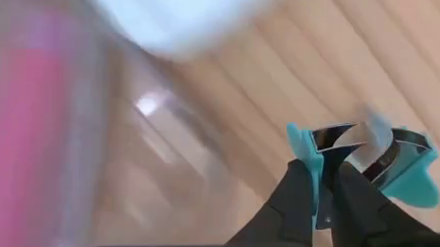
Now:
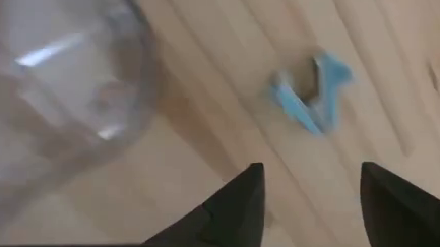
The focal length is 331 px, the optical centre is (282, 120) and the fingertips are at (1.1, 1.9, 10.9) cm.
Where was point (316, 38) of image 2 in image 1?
[366, 99]
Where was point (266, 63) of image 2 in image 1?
[323, 122]
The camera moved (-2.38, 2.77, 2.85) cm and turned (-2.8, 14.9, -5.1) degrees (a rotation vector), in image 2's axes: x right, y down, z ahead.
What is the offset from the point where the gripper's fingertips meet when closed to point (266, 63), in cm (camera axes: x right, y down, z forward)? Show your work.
Same point in image 1: (323, 122)
Lens distortion: small
With the camera's turn undone = (323, 122) rotated by (2.8, -14.9, 5.1) degrees = (237, 106)
Disparity in y = 106 - 63 = 43 px
Pixels from centre = 106 - 120 = -14 px
Depth = (focal length * move down - pixels from centre * move ahead) / disparity = (331 * 2.77 - (-14) * 2.85) / 43 = (916.87 - (-39.9)) / 43 = 956.77 / 43 = 22.3 cm
Right of the camera = (x - centre x) * depth / focal length = (266 - 282) * 22.3 / 331 = -1.1 cm
Down from the camera = (y - centre y) * depth / focal length = (63 - 120) * 22.3 / 331 = -3.8 cm
From the fingertips = (right, down, depth) - fingertips = (-1.1, -3.8, 22.3) - (1.1, 1.9, 10.9) = (-2.2, -5.7, 11.4) cm
Between the fingers? no
